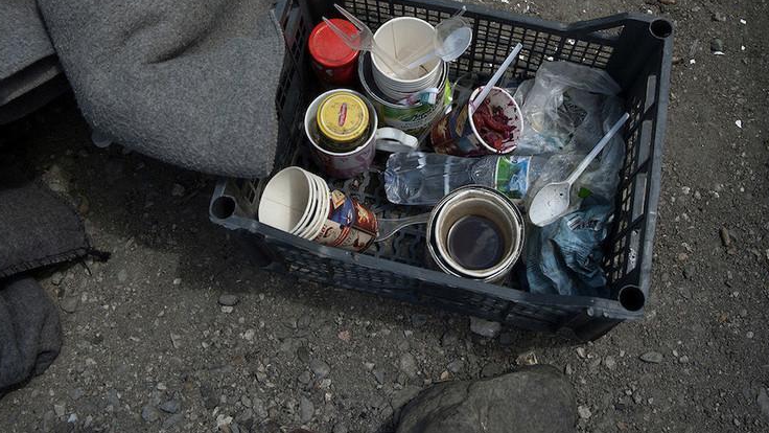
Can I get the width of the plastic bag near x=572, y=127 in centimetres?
17cm
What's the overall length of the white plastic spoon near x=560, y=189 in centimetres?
16cm
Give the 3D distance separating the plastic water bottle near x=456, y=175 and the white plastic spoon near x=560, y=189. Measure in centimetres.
13cm
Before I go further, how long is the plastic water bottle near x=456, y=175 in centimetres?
19cm
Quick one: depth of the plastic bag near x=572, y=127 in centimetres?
103cm
